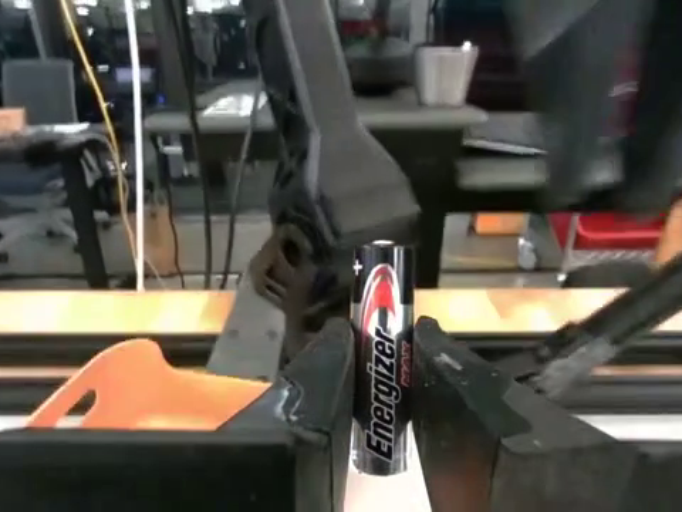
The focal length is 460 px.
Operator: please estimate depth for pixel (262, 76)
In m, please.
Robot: 0.273 meters.
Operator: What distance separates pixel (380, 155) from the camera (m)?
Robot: 0.265 meters.
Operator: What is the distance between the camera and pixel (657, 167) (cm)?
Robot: 10.0 centimeters.
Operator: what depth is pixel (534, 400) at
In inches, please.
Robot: 2.6 inches.
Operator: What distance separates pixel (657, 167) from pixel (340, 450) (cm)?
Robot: 8.9 centimeters.
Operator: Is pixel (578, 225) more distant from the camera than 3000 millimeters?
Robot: No.
